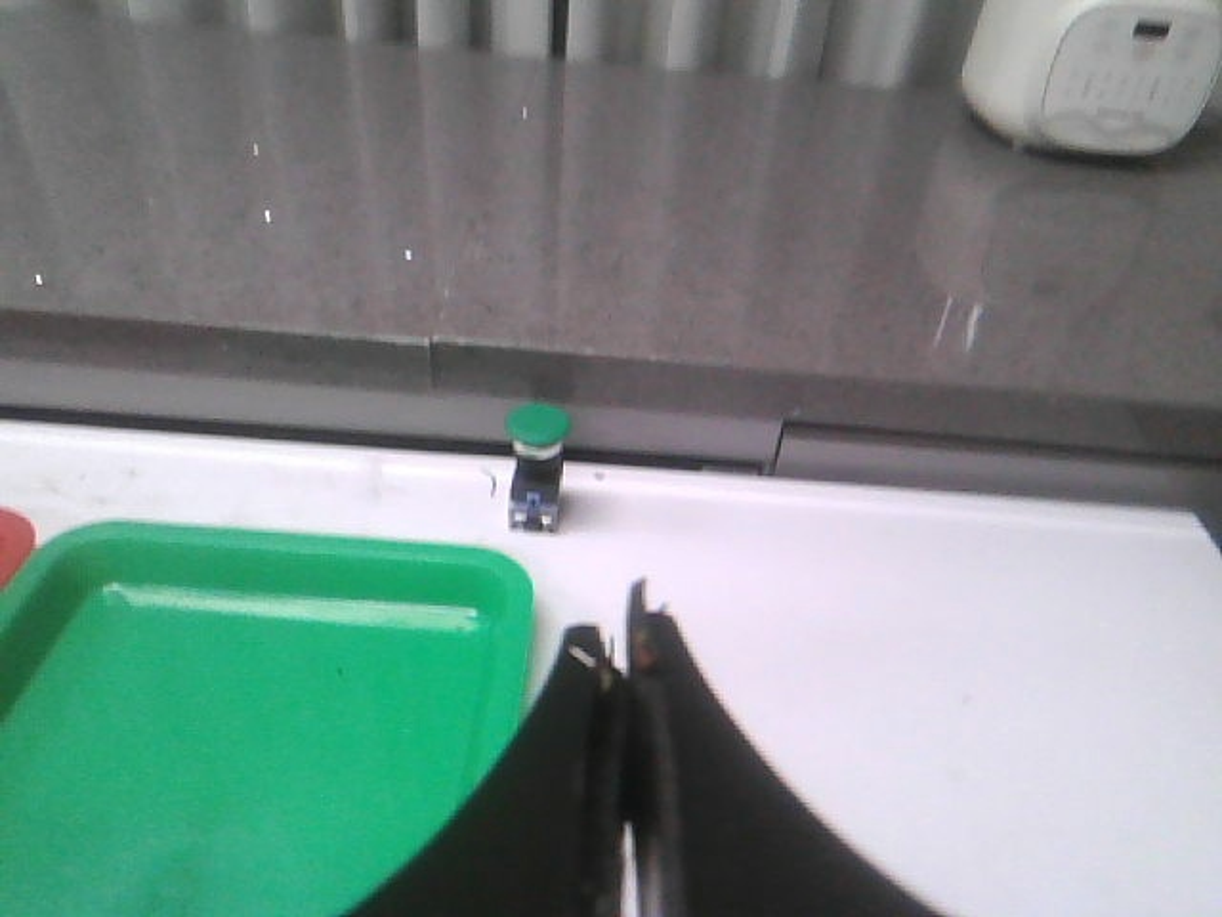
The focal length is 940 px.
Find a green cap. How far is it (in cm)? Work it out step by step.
Position in the image: (537, 425)
Opposite edges: (506, 425), (569, 425)
Size in the image = 569 - 506 = 63 px
True size ~ 3.6 cm
Depth = focal length * true size / size in the image = 940 * 3.6 / 63 = 53.7 cm
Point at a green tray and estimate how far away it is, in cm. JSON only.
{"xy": [249, 717], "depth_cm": 45.7}
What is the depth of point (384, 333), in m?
0.58
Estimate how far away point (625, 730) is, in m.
0.09
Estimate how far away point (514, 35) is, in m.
1.00
